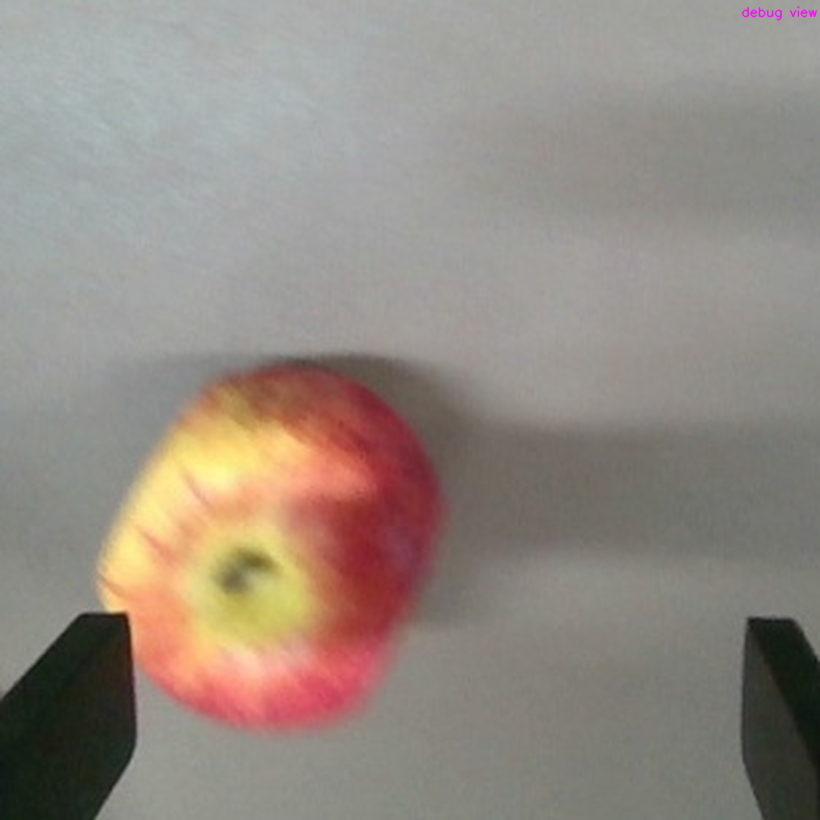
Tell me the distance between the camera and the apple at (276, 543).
Looks like 20 centimetres.
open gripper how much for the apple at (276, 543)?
Around 6 centimetres across.
